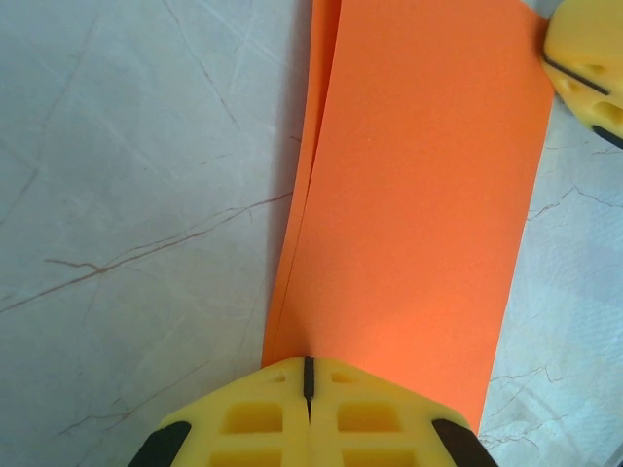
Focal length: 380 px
From the viewpoint of this photo, the paper @ (419, 195) is 3.9 inches away.
The spot at (324, 293) is at a depth of 3.6 inches.
The estimated depth of the spot at (79, 358) from the camera is 2.5 inches.
The spot at (31, 53) sits 2.0 inches from the camera.
Measured from the camera, the spot at (518, 439) is 7.2 inches away.
The 3D distance between the paper @ (419, 195) and the spot at (583, 53) comes to 2.2 inches.
In this image, the depth of the spot at (356, 147) is roughly 3.4 inches.
The distance from the camera to the spot at (186, 237) is 2.7 inches.
